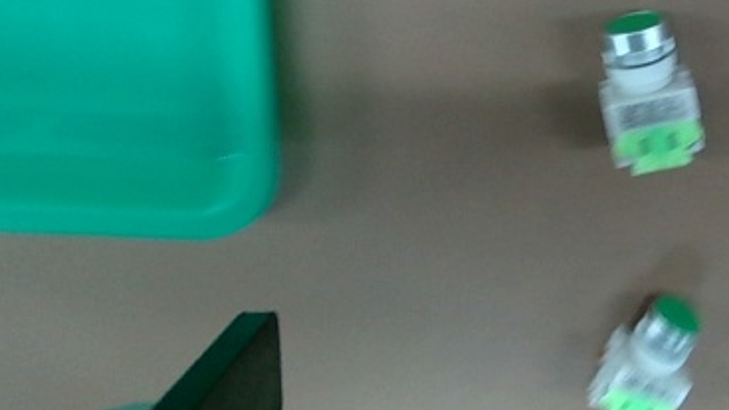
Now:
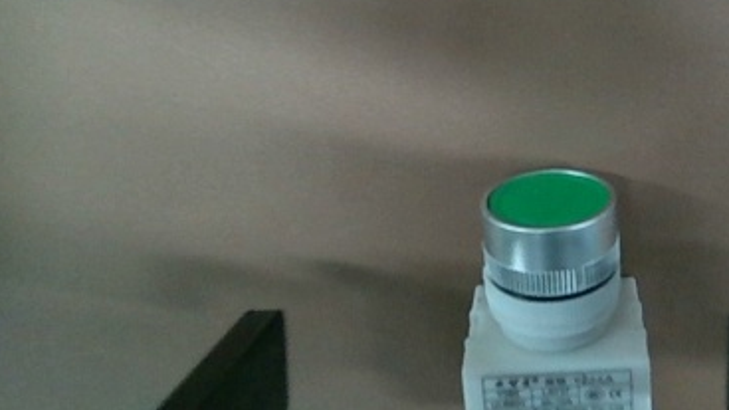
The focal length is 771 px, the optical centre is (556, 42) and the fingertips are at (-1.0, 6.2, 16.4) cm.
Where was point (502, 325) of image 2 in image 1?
[620, 84]
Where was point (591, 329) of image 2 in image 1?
[662, 79]
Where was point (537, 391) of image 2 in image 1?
[642, 111]
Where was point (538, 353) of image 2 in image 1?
[639, 95]
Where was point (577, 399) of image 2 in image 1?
[661, 112]
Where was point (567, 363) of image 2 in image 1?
[653, 96]
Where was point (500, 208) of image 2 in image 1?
[612, 30]
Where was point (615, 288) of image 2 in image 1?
[671, 59]
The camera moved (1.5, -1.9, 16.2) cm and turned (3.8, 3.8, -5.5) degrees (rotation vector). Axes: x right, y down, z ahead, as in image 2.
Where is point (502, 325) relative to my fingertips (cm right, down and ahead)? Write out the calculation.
In image 1: (620, 84)
Lens distortion: small
With the camera's turn undone = (620, 84) rotated by (-3.8, -3.8, 5.5) degrees = (562, 139)
Parallax in y = 139 - 325 = -186 px
Pixels from centre = 139 - 42 = 97 px
Depth = (focal length * move down - pixels from centre * move ahead) / parallax = (771 * (-1.9) - 97 * 16.2) / (-186) = (-1464.9 - 1571.4) / (-186) = -3036.3 / (-186) = 16.3 cm
Right of the camera = (x - centre x) * depth / focal length = (502 - 556) * 16.3 / 771 = -1.1 cm
Down from the camera = (y - centre y) * depth / focal length = (325 - 42) * 16.3 / 771 = 6.0 cm
From the fingertips = (right, down, depth) - fingertips = (-1.1, 6.0, 16.3) - (-1.0, 6.2, 16.4) = (-0.1, -0.2, -0.1) cm
Between the fingers? yes
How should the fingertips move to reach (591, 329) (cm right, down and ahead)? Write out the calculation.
In image 1: (662, 79)
Lens distortion: small
With the camera's turn undone = (662, 79) rotated by (-3.8, -3.8, 5.5) degrees = (604, 138)
Parallax in y = 138 - 329 = -191 px
Pixels from centre = 138 - 42 = 96 px
Depth = (focal length * move down - pixels from centre * move ahead) / parallax = (771 * (-1.9) - 96 * 16.2) / (-191) = (-1464.9 - 1555.2) / (-191) = -3020.1 / (-191) = 15.8 cm
Right of the camera = (x - centre x) * depth / focal length = (591 - 556) * 15.8 / 771 = 0.7 cm
Down from the camera = (y - centre y) * depth / focal length = (329 - 42) * 15.8 / 771 = 5.9 cm
From the fingertips = (right, down, depth) - fingertips = (0.7, 5.9, 15.8) - (-1.0, 6.2, 16.4) = (1.7, -0.3, -0.6) cm
Between the fingers? yes
